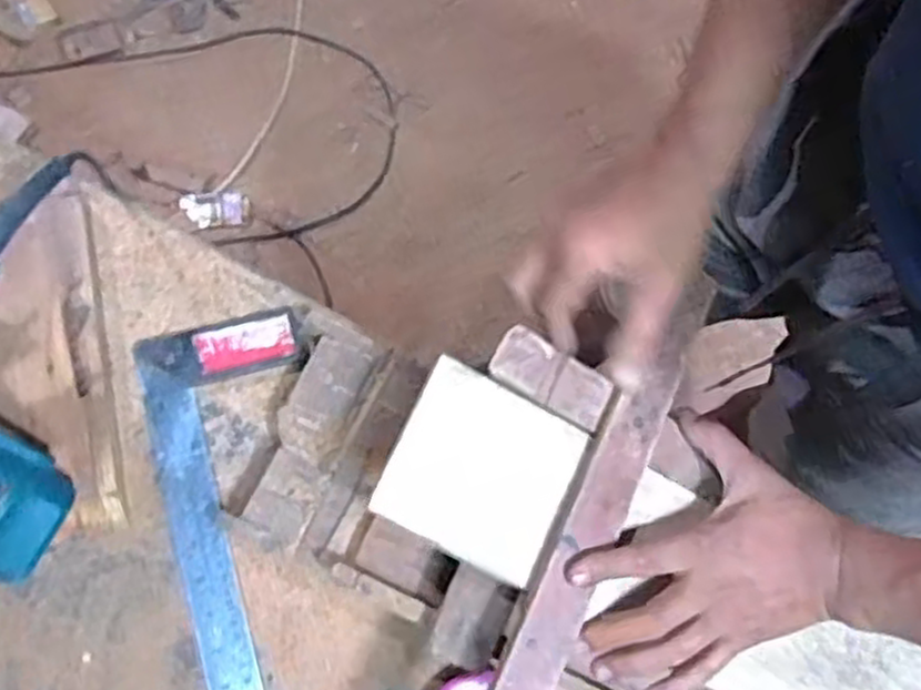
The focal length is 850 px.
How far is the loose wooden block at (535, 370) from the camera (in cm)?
54.5
